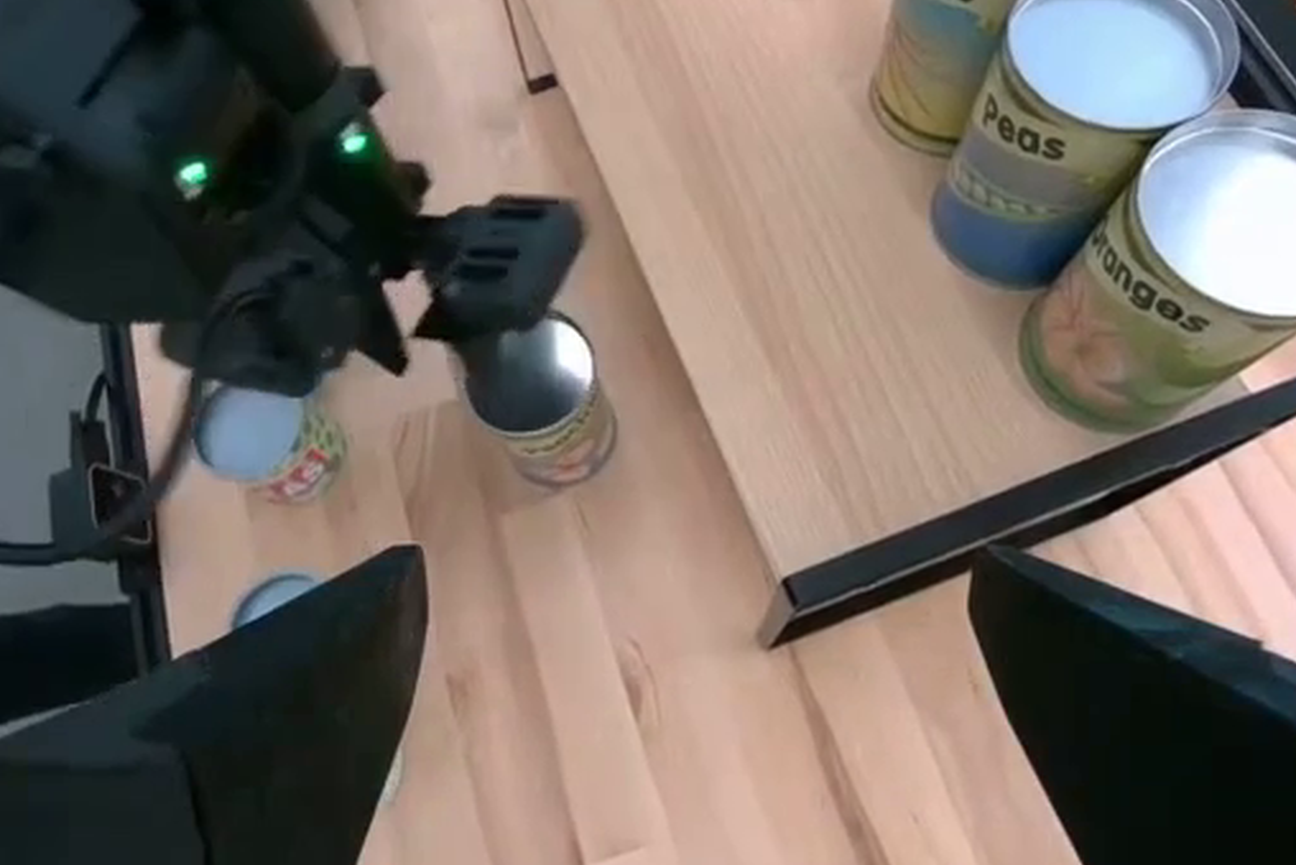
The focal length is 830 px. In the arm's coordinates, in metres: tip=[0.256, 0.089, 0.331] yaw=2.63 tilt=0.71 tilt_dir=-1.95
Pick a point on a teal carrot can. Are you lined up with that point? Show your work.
Teal carrot can: at (950, 8)
Where the gripper would land if lowered straight down: (730, 690)
Offset right in the picture ~ 0.088 m
Offset up in the picture ~ 0.223 m
Picture right, in the arm's axes = (cos(yaw), sin(yaw)) = (cos(2.63), sin(2.63)) = (-0.872, 0.490)
Picture up, in the arm's axes = (-sin(yaw), cos(yaw)) = (-0.490, -0.872)
Move = offset right * picture right + offset up * picture up = 0.088 * (-0.872, 0.490) + 0.223 * (-0.490, -0.872) = (-0.186, -0.151) m
New position = tip + move = (0.256, 0.089) + (-0.186, -0.151) = (0.070, -0.062) m
Distance to move = sqrt((-0.186)**2 + (-0.151)**2) = 0.240 m
Lined up (within 0.02 m)? 0.240 >= 0.02, so no
